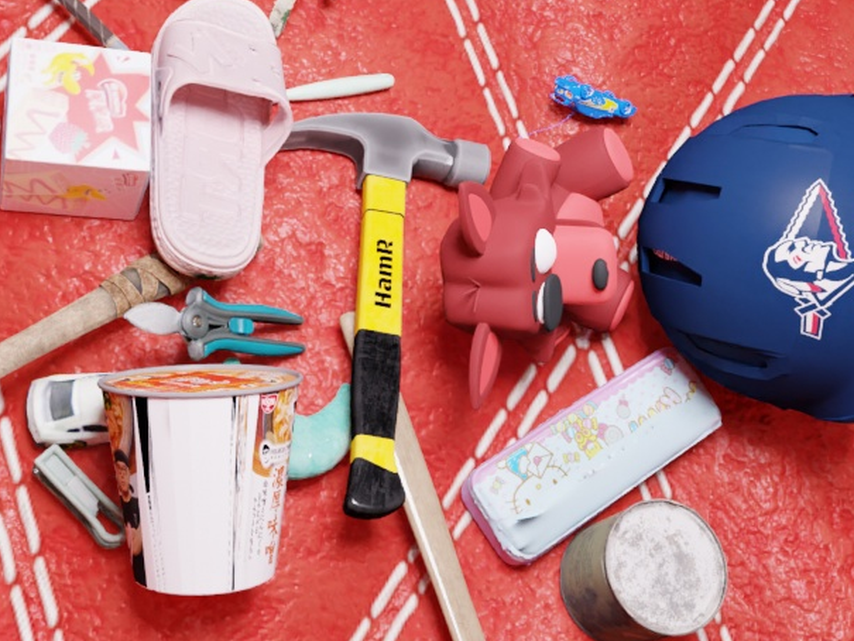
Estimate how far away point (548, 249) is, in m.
0.842
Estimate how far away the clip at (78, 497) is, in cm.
81.3
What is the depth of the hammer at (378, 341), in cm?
90.6
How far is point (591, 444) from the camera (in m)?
0.917
